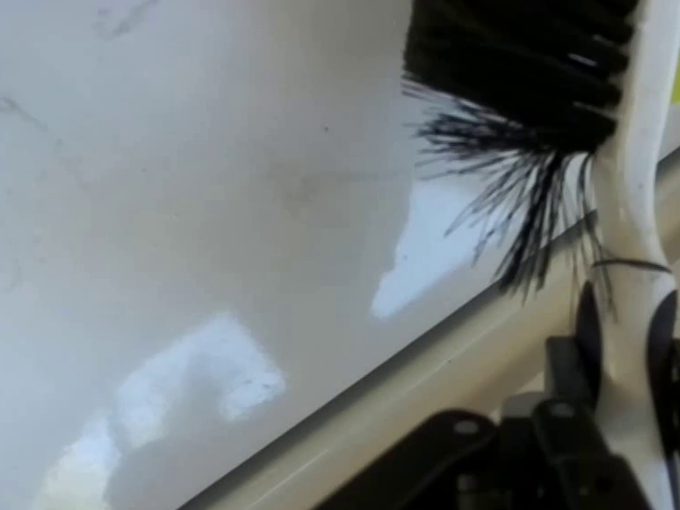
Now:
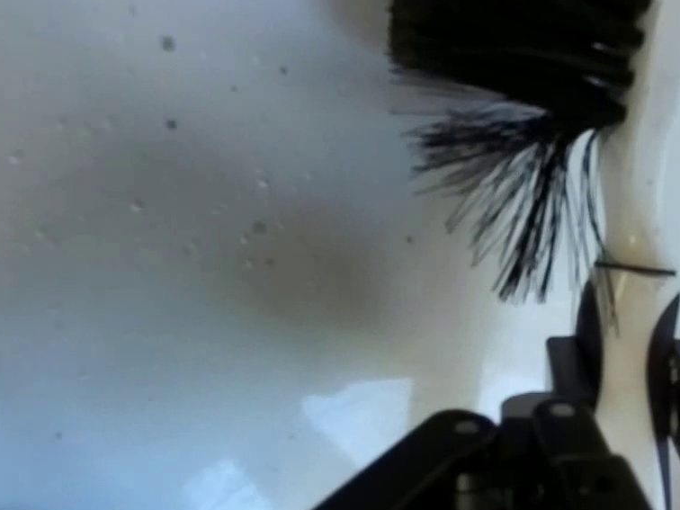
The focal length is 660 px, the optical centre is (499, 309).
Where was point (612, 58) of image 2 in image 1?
moved
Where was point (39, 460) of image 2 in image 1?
out of view
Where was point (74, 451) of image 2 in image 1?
out of view
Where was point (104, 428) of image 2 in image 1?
out of view
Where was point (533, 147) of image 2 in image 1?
moved
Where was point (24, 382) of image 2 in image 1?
out of view
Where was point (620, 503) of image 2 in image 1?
on the gripper
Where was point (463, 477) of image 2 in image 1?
on the gripper
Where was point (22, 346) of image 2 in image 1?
out of view
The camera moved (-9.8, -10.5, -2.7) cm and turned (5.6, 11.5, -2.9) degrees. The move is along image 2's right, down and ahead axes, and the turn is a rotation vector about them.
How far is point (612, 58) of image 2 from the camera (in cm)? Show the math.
Same point in image 1: it moved, so can't triangulate
Estimated depth ≈ 14.8 cm
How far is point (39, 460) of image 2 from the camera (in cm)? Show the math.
Same point in image 1: out of view, so can't triangulate
Estimated depth ≈ 12.0 cm
